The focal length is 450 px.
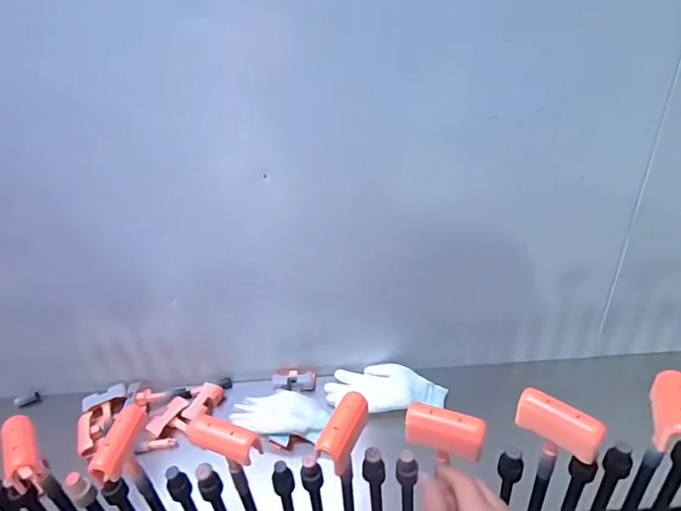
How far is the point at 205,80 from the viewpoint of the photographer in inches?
53.84

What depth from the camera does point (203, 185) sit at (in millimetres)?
1442

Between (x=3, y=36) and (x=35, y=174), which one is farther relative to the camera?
(x=35, y=174)

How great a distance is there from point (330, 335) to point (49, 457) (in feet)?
1.981

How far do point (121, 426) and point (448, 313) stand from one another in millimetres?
633

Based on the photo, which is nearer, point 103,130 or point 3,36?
point 3,36

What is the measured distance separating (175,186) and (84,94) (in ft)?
1.192

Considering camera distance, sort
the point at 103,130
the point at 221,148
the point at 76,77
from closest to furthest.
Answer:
the point at 76,77 < the point at 103,130 < the point at 221,148

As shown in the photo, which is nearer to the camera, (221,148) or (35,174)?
(35,174)

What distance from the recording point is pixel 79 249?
1207 millimetres

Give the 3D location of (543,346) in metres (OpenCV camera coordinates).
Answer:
(0.366, 0.164, 0.836)

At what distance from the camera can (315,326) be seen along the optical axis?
3.117ft

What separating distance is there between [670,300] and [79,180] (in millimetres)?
1313

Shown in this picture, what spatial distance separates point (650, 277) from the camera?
765 millimetres

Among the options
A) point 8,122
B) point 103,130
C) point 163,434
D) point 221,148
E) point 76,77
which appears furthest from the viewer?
point 221,148

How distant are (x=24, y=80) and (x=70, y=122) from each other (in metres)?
0.151

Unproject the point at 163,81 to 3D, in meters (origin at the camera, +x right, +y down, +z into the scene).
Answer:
(-0.507, -0.497, 1.273)

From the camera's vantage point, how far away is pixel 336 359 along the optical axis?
37.26 inches

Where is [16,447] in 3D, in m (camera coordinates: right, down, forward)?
(-0.344, 0.204, 0.477)

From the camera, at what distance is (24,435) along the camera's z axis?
495 mm

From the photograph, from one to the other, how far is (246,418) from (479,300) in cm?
48.5

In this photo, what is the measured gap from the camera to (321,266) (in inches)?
39.09

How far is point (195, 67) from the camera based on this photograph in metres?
1.328
